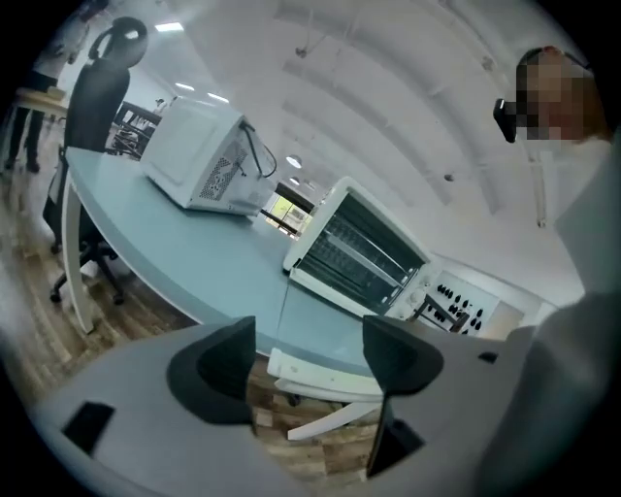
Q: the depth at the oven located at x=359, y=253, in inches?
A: ~13.7 in.
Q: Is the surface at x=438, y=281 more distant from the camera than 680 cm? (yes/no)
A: No.
